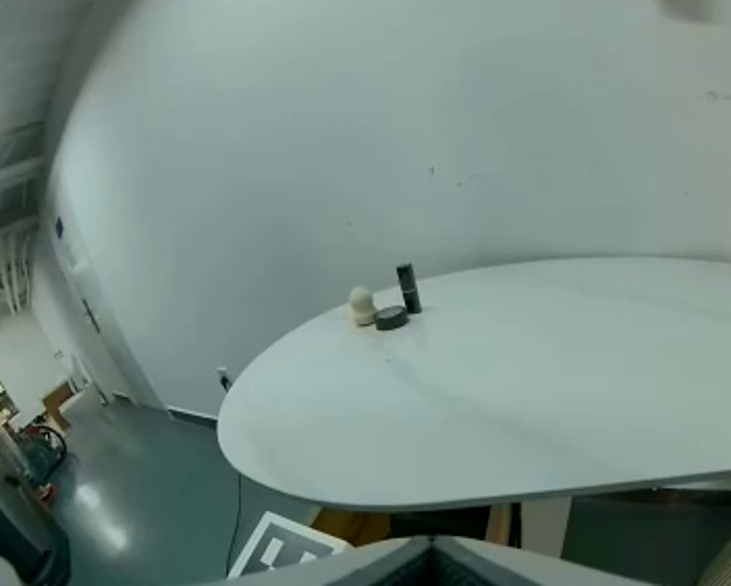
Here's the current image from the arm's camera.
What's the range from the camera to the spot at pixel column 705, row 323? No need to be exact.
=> 22 cm
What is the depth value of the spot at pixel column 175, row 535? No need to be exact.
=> 111 cm
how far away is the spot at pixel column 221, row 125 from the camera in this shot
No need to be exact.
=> 94 cm
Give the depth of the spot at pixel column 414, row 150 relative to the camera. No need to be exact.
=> 67 cm
